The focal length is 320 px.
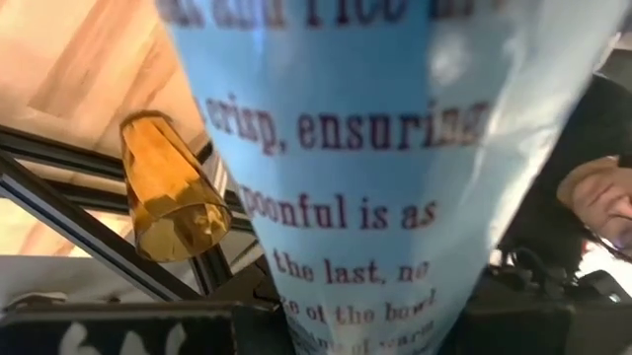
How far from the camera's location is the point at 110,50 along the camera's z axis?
11.99 inches

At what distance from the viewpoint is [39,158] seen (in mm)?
325

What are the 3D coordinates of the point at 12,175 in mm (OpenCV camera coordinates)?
(-268, -5, 277)

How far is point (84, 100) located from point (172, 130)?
8.7 centimetres

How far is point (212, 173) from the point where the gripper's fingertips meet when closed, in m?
0.372

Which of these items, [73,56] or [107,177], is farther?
[107,177]

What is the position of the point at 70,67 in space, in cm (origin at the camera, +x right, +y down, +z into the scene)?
(-23.3, -10.7, 29.7)

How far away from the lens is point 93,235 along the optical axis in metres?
0.305

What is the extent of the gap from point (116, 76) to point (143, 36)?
5.1cm

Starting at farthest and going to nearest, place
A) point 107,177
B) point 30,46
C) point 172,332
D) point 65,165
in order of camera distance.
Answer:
point 107,177 > point 65,165 > point 30,46 > point 172,332

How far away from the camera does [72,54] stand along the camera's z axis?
0.954 feet

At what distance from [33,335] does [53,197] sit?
33.3 cm

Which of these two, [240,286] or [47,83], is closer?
[240,286]

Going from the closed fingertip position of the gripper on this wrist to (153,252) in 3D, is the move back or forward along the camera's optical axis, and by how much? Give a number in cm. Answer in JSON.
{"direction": "forward", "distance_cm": 19.9}

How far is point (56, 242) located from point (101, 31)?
0.317 m

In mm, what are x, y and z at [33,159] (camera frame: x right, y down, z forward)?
(-292, -22, 323)

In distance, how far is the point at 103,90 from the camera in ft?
1.074

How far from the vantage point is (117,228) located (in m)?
0.441

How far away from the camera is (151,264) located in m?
0.327

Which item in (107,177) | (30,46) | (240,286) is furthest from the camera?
(107,177)

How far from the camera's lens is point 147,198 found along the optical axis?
29.4 centimetres

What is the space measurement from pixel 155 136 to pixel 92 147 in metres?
0.087

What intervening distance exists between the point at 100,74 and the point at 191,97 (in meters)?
0.096

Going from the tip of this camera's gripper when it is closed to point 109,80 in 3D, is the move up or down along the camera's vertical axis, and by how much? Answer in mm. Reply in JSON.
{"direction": "up", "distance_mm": 122}

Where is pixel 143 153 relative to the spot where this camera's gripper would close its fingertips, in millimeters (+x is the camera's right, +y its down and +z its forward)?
(-190, -47, 217)

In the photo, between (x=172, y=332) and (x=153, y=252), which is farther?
(x=153, y=252)

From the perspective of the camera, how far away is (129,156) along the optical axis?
33.0 cm
